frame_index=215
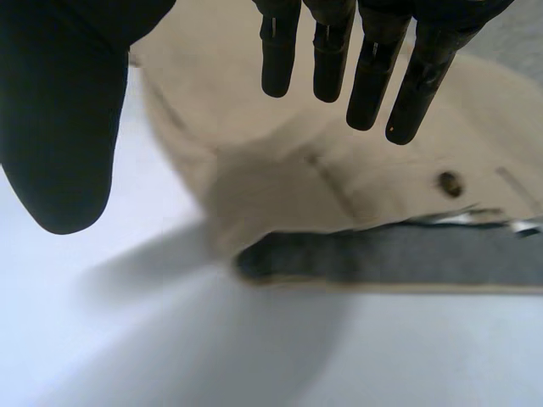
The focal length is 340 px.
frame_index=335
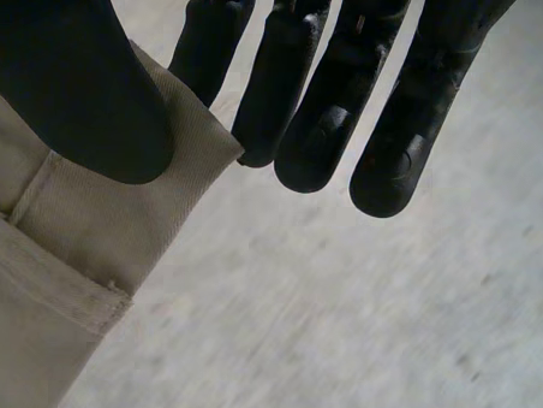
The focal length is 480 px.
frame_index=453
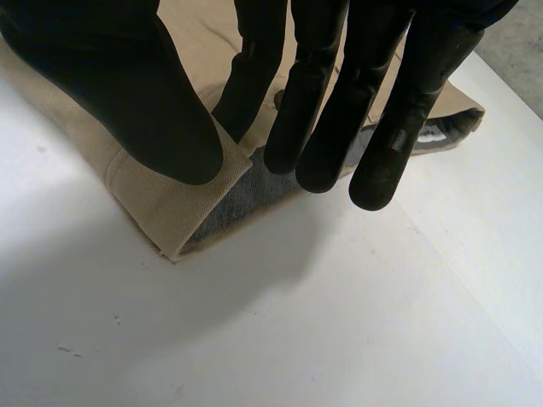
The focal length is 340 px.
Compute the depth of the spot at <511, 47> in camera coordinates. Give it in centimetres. 58cm
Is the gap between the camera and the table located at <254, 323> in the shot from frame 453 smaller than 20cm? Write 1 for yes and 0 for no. 1
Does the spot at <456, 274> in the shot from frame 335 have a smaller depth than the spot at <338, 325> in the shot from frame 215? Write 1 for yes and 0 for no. 0
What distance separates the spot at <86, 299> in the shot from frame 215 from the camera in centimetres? 28cm
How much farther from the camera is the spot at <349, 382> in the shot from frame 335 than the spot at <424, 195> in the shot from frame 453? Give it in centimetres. 32cm
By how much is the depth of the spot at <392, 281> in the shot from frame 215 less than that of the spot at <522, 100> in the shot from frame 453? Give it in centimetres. 27cm
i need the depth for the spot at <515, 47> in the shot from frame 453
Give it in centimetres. 58cm
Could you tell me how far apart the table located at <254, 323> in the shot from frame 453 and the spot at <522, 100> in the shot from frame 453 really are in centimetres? 68cm
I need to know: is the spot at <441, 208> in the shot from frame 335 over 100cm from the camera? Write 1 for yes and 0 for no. 0
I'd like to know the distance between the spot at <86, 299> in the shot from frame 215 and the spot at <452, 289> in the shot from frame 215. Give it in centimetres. 35cm
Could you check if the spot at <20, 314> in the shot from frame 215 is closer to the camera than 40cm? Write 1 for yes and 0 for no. 1
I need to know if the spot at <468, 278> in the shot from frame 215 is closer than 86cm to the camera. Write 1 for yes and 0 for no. 1
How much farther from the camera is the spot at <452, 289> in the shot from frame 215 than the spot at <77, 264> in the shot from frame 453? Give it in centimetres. 21cm
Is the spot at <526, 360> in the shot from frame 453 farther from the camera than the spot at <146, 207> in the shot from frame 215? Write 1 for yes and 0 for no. 0
